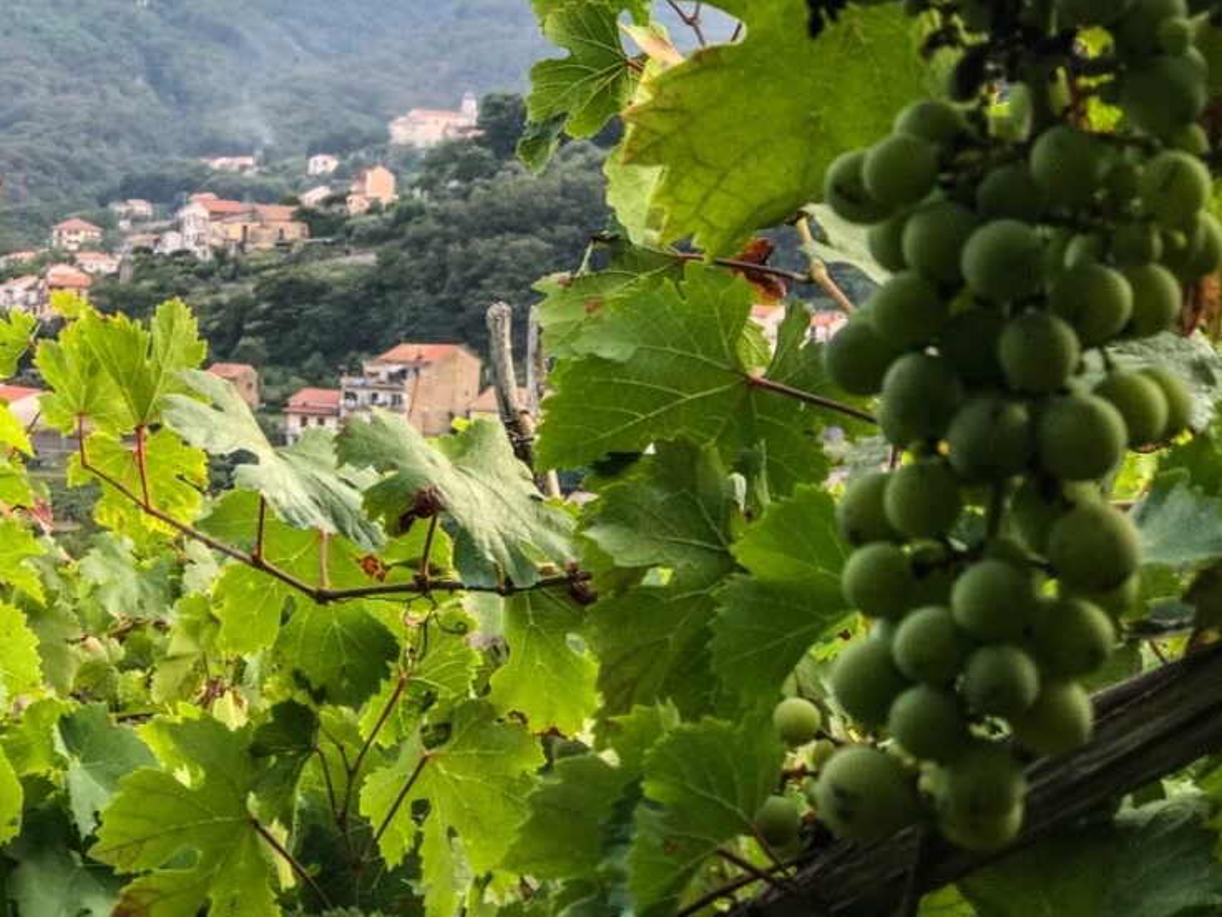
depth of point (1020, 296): 38.4 cm
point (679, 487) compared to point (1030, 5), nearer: point (1030, 5)
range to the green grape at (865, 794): 38.8 cm
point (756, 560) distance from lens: 53.3 cm
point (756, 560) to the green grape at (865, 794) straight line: 14.7 cm
